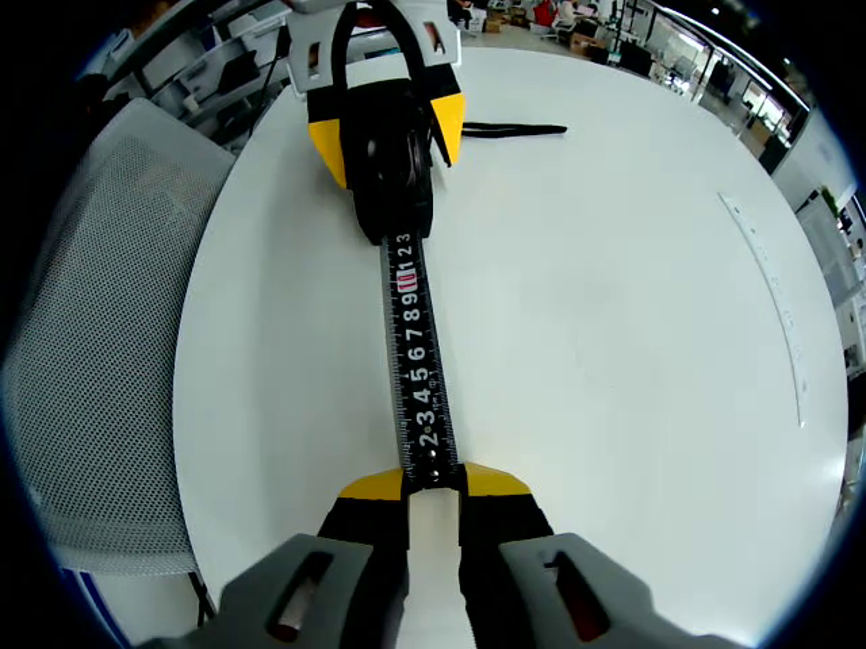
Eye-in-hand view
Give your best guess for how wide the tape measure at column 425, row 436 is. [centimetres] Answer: 2 cm
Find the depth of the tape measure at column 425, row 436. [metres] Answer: 0.12 m
